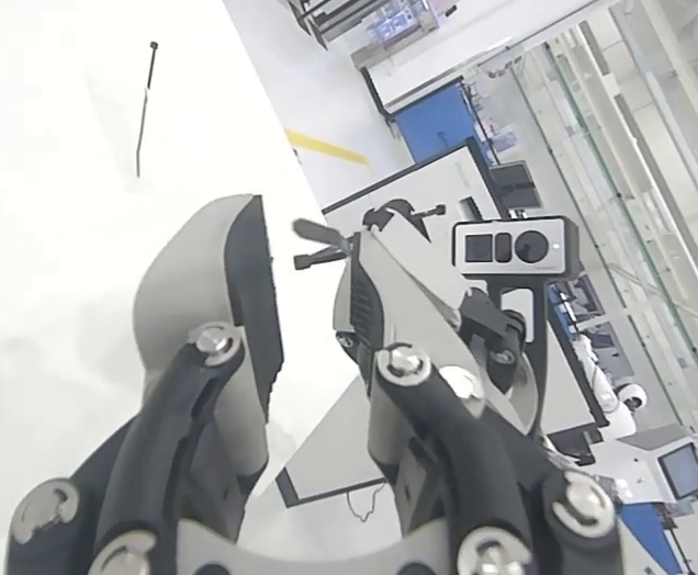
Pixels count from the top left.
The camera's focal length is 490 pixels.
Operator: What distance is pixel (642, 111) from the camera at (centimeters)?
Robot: 392.9 centimeters
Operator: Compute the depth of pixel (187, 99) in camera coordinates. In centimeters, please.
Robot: 42.1 centimeters
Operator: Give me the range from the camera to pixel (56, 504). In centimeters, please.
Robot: 7.4 centimeters
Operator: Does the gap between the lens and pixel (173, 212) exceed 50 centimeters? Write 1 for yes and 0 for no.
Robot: 0
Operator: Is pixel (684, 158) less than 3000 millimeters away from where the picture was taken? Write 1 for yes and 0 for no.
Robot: 0
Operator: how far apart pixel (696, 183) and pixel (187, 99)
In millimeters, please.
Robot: 4448 millimeters
